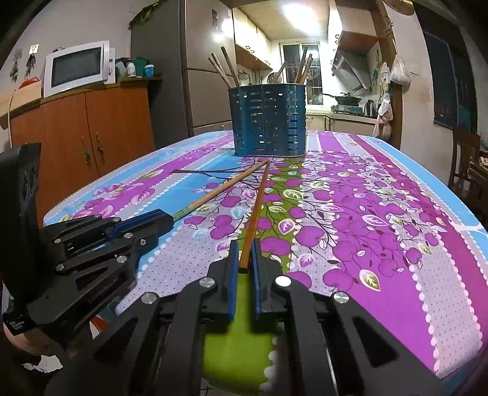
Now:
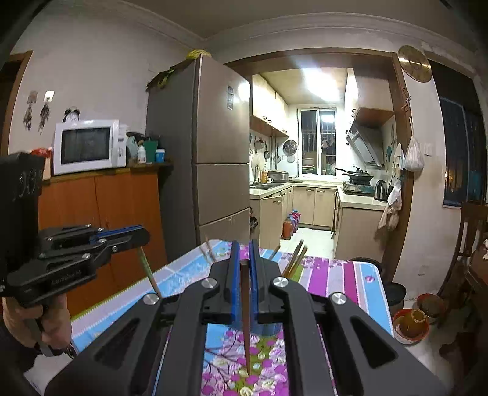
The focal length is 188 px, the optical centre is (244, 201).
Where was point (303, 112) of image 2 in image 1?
[285, 46]
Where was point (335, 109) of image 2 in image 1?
[318, 43]
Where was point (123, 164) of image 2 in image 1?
[113, 81]
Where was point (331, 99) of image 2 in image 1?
[314, 34]
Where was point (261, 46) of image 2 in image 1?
out of view
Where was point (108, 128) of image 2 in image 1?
[99, 48]
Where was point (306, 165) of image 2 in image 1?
hidden
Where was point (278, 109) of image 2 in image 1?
[260, 42]
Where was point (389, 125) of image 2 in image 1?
[374, 51]
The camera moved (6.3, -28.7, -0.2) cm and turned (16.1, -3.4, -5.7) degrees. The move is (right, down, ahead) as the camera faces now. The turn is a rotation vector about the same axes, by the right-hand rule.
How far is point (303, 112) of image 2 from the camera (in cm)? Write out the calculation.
Match in image 1: (285, 46)
Lens distortion: too large to triangulate
Depth by eye ≈ 332.5 cm
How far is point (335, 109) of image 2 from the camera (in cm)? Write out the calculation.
Match in image 1: (318, 43)
Lens distortion: too large to triangulate
Depth by eye ≈ 300.4 cm
